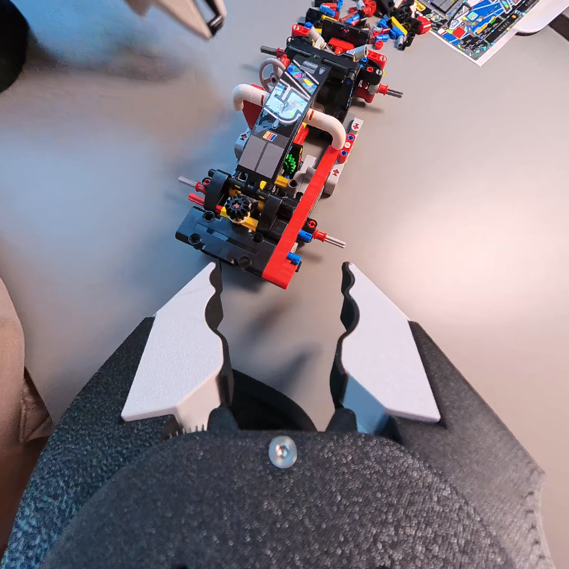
- How far does pixel x=555, y=190 sit from the shiny black roof panel at x=289, y=101? Use mm. A rough figure will do. Number only.
= 248
- For this photo, is the shiny black roof panel at x=289, y=101 or pixel x=183, y=284 closer to the camera?
= shiny black roof panel at x=289, y=101
- How much farther from the viewer is pixel x=262, y=18 than pixel x=4, y=275? Use mm. A rough figure will do. Number only.
= 71
